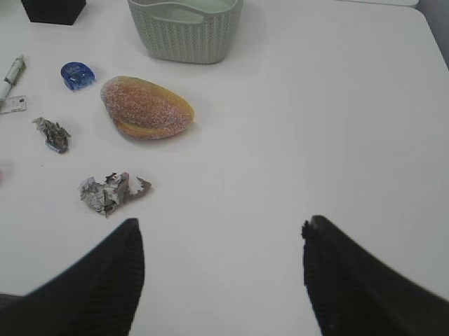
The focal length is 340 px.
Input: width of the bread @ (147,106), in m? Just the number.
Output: 0.066
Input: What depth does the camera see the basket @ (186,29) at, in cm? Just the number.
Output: 44.9
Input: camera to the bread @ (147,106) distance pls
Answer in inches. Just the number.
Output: 15.1
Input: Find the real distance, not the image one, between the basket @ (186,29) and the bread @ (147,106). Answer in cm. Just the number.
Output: 13.4
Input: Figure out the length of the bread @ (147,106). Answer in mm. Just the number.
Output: 107
